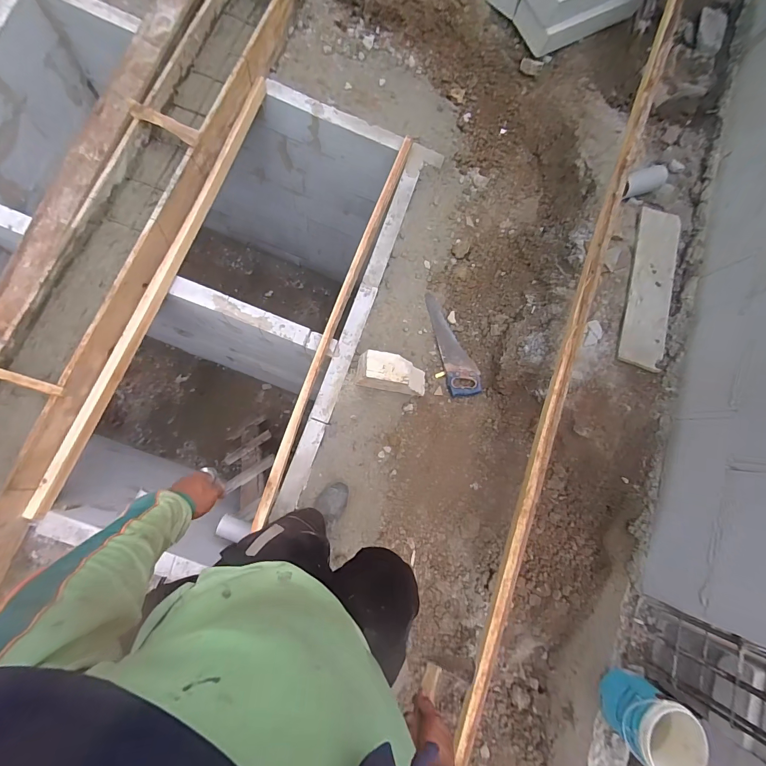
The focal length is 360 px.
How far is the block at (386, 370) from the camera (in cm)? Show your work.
Edges: (357, 366), (425, 378)
Physical span ≈ 25.4 cm
Span in pixels = √((425 - 357)² + (378 - 366)²) = 69 px
Distance = focal length × physical span / span in pixels = 360 × 25.4 / 69 = 132.5 cm
